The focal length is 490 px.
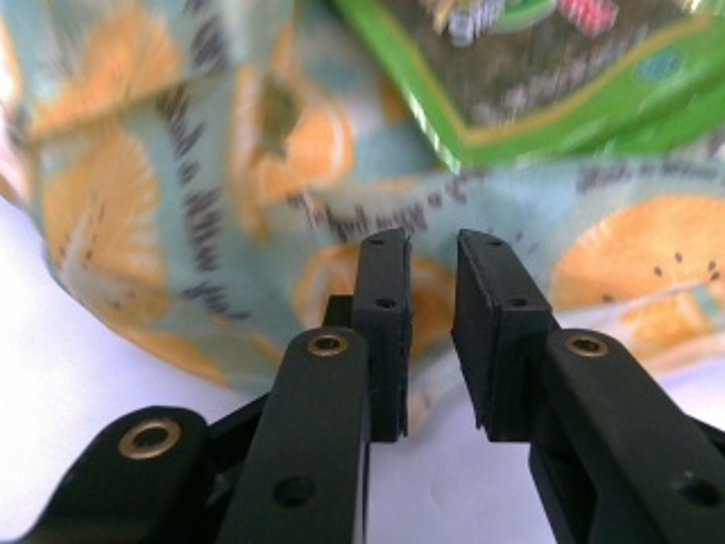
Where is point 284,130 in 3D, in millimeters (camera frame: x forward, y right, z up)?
(135, -21, 38)

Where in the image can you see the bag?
[146,180]

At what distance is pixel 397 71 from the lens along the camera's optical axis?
132mm

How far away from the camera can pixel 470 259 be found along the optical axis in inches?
3.54

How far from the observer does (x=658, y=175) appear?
100 mm

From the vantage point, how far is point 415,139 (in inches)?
5.40

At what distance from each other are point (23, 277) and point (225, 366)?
0.245ft

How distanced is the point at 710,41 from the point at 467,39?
6.9 cm

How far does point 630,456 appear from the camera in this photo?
0.051 meters

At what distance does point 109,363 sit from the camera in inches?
5.33

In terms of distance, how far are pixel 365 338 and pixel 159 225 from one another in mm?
62

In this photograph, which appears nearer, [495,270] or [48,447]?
[495,270]

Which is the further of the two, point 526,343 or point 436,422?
point 436,422

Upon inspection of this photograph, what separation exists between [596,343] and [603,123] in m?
0.078

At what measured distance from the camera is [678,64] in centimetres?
13.0

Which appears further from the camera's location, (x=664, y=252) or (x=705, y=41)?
(x=705, y=41)

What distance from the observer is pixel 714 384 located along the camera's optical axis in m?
0.108

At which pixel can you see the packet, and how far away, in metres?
(599, 91), 0.129 metres

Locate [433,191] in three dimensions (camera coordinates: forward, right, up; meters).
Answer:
(0.106, 0.016, 0.017)
